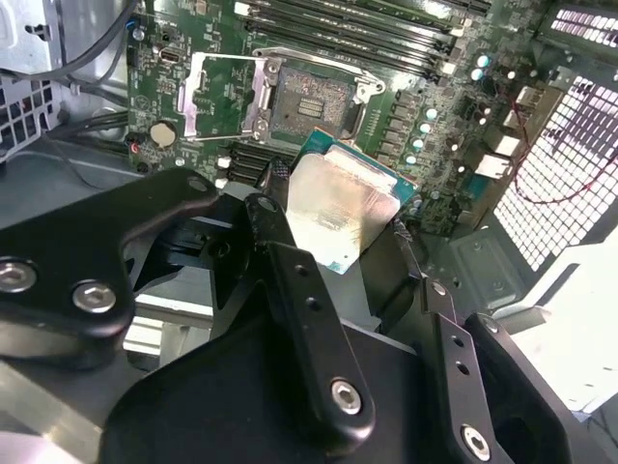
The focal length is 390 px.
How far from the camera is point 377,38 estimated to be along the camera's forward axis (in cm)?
27.2

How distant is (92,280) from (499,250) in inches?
11.31

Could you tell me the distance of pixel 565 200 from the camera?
0.239 metres

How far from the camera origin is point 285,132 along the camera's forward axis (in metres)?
0.313

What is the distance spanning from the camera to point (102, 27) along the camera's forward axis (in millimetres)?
286

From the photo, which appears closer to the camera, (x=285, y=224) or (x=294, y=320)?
(x=294, y=320)

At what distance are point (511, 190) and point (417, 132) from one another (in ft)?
0.281

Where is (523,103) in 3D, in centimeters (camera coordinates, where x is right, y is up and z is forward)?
(16.1, 9.4, 28.2)

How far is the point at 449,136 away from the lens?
314 millimetres

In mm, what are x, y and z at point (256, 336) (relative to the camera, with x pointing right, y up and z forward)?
(-10, -21, 74)

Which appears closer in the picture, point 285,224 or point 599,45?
point 285,224

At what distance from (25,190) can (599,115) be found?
0.390 meters

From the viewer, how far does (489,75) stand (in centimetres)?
28.4

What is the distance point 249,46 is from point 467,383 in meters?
0.270

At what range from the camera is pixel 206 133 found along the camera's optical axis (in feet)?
1.044

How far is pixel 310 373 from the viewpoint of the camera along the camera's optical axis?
62mm

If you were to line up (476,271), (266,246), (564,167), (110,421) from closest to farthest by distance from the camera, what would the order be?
(110,421) → (266,246) → (564,167) → (476,271)
